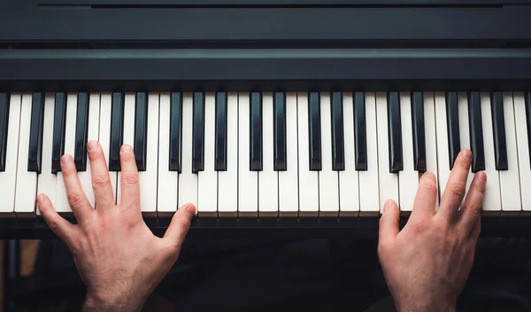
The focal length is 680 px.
<question>what is distance of the black piano key located at (36, 133) to the camera
Report lengths in mm. Format: JSON</question>
<answer>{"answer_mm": 813}</answer>
<question>Work out how far the white piano key located at (304, 164) is from the camera's viewpoint. Report lengths in mm. Format: JSON</question>
<answer>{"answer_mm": 813}</answer>
<question>Tell me the actual length of the white piano key located at (304, 164). Report lengths in mm. Format: JSON</question>
<answer>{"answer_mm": 145}</answer>
